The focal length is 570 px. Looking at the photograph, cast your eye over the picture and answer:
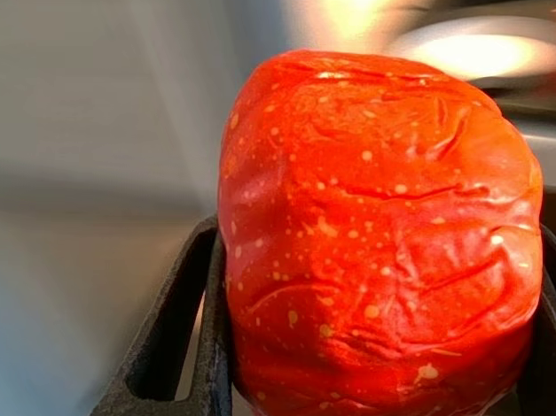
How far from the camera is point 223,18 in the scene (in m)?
0.348

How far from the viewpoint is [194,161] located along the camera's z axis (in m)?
0.447

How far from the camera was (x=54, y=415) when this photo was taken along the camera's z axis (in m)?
0.982

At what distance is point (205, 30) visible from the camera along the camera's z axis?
1.171 ft

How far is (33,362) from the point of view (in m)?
0.924

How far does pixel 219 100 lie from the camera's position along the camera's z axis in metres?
0.392
